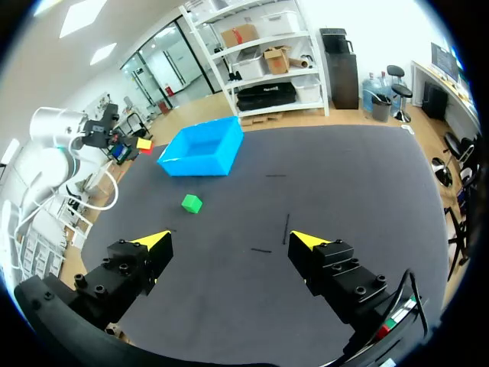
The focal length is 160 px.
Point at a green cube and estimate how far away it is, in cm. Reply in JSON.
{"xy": [192, 204], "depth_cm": 35.0}
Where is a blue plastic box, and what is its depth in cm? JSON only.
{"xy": [204, 148], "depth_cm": 53.0}
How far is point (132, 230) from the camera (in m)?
0.41
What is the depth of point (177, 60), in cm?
288.6
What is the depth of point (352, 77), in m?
1.13
